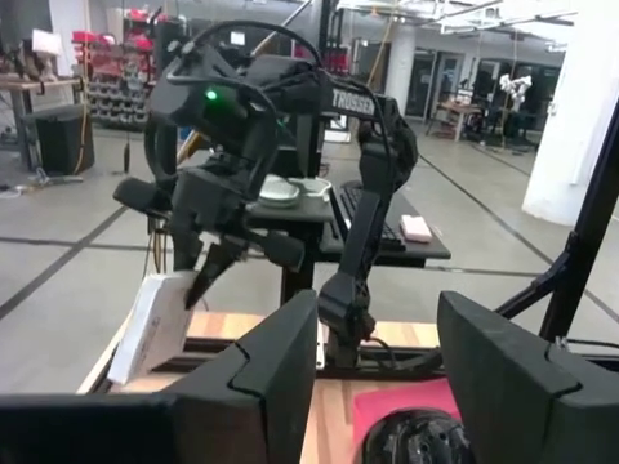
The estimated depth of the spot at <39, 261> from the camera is 102.5 in.
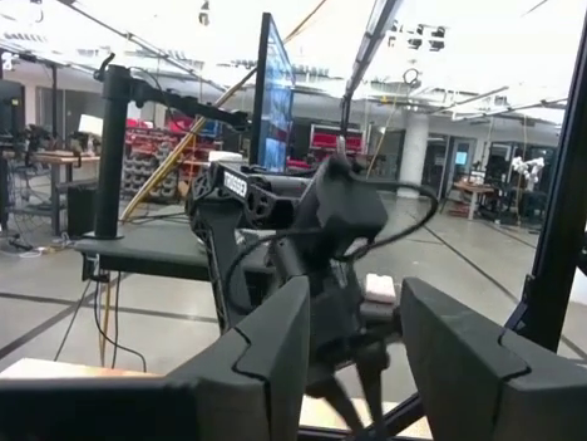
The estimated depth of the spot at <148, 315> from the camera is 106.6 in.
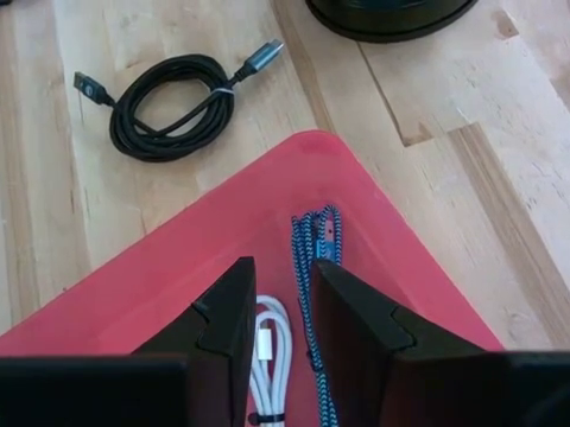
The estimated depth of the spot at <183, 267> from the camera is 9.4 in.
